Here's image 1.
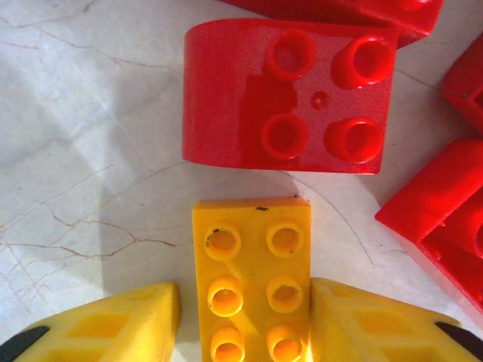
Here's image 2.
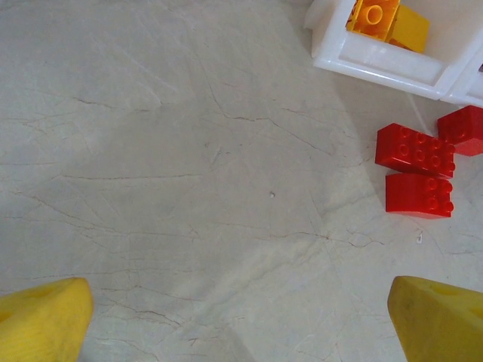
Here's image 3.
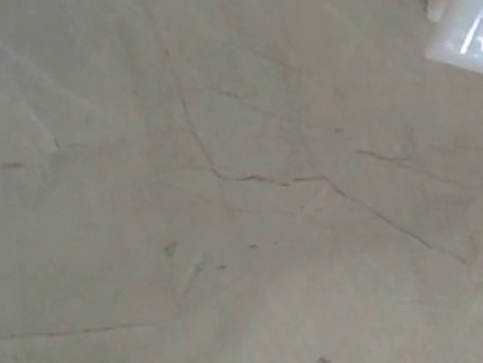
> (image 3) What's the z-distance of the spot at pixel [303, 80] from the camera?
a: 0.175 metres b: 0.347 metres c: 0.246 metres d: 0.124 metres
c
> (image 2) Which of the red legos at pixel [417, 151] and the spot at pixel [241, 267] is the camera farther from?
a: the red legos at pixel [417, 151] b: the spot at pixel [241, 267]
a
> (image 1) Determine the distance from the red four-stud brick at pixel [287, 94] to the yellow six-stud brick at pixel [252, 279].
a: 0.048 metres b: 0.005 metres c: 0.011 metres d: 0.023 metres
a
